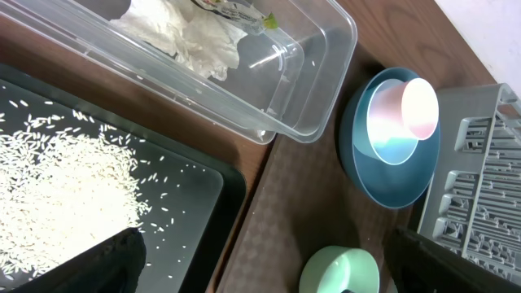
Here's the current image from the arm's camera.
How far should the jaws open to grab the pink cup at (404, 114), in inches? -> It's about 3.5 in across.
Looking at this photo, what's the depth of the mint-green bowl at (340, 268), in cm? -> It's roughly 36.2 cm from the lens.
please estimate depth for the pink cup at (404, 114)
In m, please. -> Approximately 0.311 m.
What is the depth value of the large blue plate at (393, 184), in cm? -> 41.2 cm from the camera.
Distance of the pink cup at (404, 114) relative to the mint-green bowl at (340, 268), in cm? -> About 22.1 cm apart.
